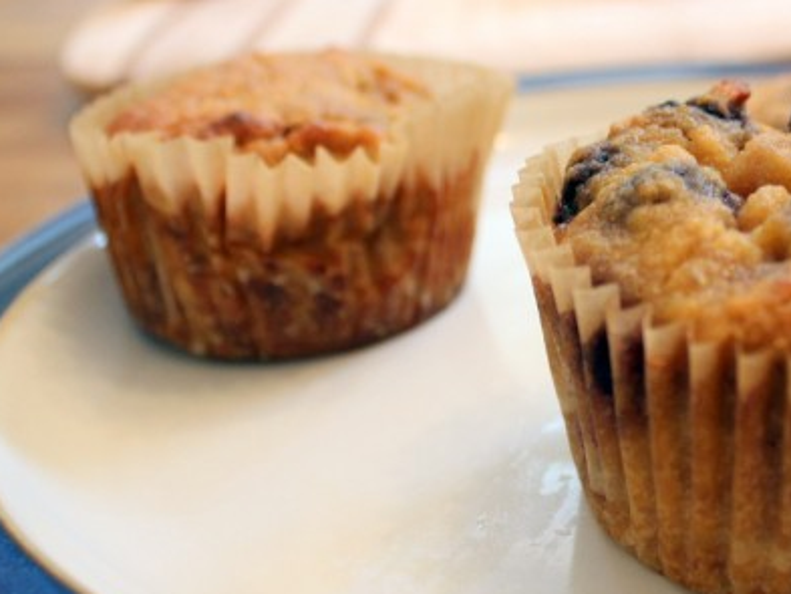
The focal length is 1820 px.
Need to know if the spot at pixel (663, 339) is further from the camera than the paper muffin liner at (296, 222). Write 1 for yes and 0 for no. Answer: 0
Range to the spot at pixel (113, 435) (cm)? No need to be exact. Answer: The spot at pixel (113, 435) sits about 27 centimeters away.
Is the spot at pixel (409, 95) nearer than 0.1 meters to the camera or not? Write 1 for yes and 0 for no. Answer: 0
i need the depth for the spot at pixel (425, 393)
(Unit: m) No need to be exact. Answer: Close to 0.28 meters.
